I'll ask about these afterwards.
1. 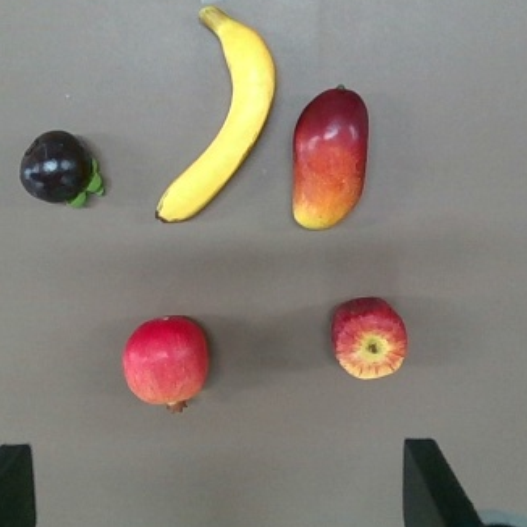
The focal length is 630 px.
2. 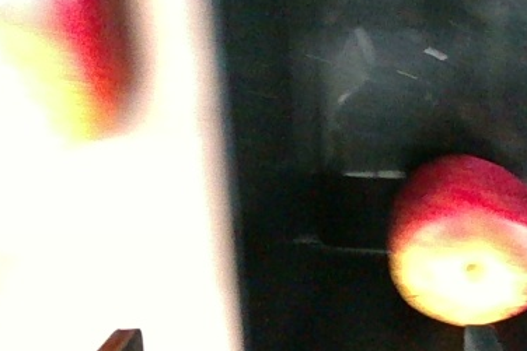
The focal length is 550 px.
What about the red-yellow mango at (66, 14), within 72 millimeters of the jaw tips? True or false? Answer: False
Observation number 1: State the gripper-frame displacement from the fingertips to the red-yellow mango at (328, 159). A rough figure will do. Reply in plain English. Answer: 64 millimeters to the right, 80 millimeters up and 357 millimeters forward to get there.
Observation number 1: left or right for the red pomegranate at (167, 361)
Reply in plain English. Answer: Left!
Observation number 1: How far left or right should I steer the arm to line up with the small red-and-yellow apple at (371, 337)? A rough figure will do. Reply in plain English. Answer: Something like 102 millimeters to the right.
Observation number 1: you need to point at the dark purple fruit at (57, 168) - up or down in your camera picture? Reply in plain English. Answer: Shift up, then it points at the dark purple fruit at (57, 168).
